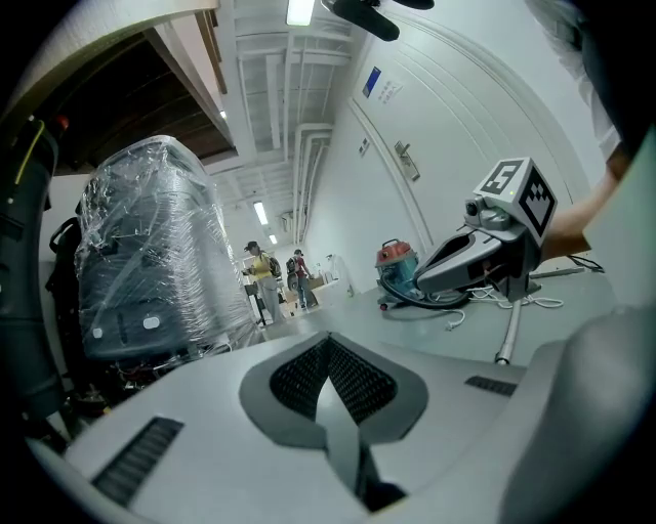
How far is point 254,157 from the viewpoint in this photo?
2.012 metres

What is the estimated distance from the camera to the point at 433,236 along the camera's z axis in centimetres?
103.5

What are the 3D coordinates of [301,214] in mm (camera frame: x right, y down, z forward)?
(-751, -1294, 4361)

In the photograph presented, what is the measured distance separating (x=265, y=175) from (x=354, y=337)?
10.918ft

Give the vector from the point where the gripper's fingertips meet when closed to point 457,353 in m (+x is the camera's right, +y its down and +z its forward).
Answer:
(0.427, 0.266, 0.267)

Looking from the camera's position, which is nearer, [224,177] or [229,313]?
[229,313]

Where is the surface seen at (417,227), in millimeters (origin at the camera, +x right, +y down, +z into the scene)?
(731, -253, 1140)

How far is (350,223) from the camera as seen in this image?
92.60 inches

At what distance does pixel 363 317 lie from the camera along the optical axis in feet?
3.684

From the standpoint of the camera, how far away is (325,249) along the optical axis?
13.496ft

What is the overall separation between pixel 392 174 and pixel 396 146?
0.239 metres

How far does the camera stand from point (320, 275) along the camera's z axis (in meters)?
4.366

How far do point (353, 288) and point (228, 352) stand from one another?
110.43 inches

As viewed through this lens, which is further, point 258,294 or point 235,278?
point 258,294

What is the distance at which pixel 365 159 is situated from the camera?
148.2 cm

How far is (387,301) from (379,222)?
0.928m

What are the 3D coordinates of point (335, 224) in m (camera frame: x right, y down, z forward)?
(0.153, -0.657, 2.919)

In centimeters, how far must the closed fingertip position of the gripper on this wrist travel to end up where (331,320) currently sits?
130.6

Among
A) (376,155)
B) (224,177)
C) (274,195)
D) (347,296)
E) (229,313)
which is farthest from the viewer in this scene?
(274,195)

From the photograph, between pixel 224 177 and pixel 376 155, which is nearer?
pixel 376 155

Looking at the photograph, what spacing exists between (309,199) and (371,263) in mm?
2517

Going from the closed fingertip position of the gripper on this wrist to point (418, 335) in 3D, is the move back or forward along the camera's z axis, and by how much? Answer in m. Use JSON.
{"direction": "forward", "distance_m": 0.495}

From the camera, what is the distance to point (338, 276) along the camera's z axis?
329.1 centimetres

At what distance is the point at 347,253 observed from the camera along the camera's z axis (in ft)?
9.102

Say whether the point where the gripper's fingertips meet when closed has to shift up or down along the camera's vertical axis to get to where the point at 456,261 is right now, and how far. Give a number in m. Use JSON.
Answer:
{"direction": "up", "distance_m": 0.051}

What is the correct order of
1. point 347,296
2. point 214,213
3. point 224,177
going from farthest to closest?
point 347,296 → point 224,177 → point 214,213

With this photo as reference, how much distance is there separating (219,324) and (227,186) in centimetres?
302.0
